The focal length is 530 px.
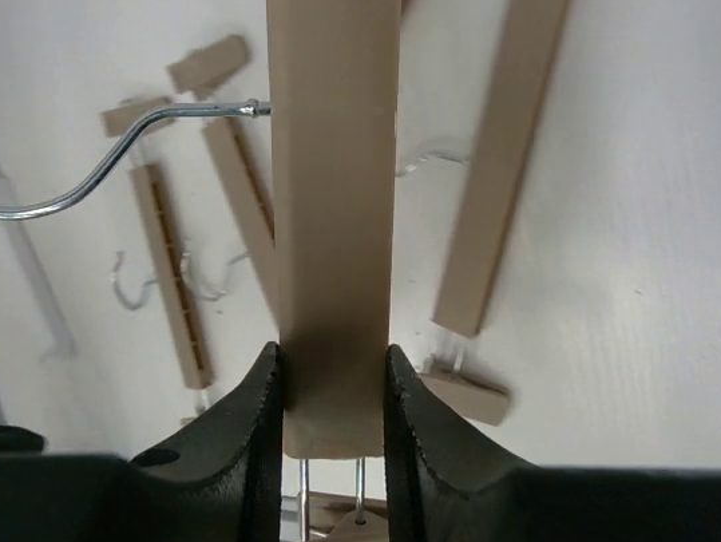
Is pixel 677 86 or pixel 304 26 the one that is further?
pixel 677 86

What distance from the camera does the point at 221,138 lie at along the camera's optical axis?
36.1 cm

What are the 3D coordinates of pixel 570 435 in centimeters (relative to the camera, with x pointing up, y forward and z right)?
(-9.3, 29.3, 11.8)

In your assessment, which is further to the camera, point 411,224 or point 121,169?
point 121,169

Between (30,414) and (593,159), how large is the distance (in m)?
0.682

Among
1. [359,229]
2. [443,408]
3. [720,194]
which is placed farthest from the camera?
[720,194]

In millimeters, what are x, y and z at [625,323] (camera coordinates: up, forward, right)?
(-27, 267, 135)

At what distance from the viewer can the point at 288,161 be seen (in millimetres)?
119

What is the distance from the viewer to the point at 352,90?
11.6 cm

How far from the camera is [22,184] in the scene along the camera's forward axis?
0.531 m

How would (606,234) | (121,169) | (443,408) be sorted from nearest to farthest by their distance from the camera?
1. (443,408)
2. (606,234)
3. (121,169)

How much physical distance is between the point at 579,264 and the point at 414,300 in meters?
0.099

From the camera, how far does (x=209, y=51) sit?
35.1 cm

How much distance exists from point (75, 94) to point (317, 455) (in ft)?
1.453

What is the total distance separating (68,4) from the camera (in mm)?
436

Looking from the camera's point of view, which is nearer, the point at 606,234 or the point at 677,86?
the point at 677,86

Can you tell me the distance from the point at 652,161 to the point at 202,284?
0.322 m

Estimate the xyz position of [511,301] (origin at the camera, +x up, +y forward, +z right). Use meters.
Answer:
(-0.017, 0.295, 0.085)

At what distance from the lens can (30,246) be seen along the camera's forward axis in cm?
54.4

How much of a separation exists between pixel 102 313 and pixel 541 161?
42.7 centimetres

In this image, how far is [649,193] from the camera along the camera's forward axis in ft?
0.820

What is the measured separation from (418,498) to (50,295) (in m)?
0.582

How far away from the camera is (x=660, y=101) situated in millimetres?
240
